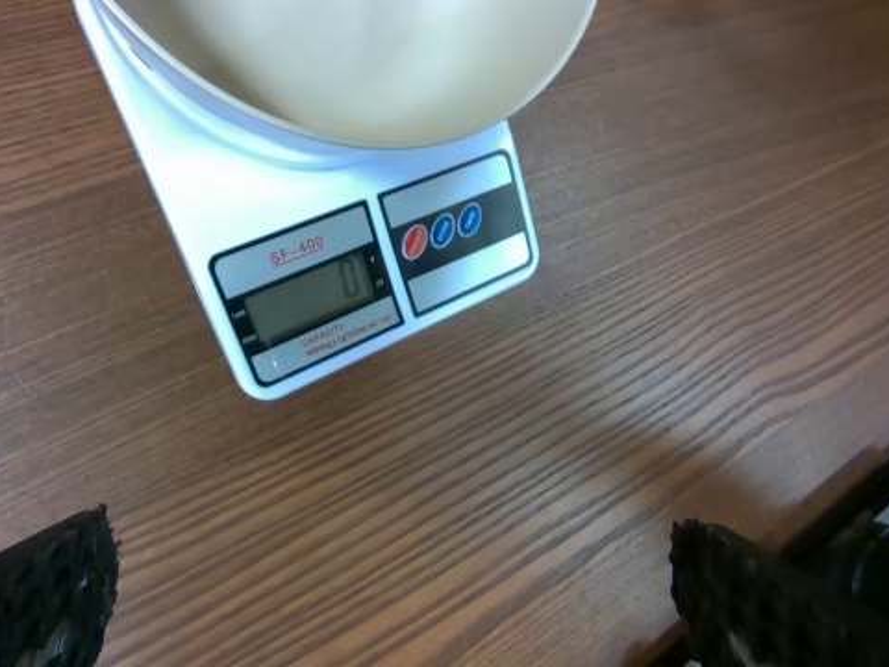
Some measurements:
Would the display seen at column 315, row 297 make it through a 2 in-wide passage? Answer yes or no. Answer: yes
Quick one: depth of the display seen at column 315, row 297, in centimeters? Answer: 24.1 cm
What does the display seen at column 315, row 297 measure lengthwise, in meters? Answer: 0.051 m
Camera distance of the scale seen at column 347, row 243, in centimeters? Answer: 24.3 cm
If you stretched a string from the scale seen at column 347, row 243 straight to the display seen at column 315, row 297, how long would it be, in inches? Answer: 1.0 in
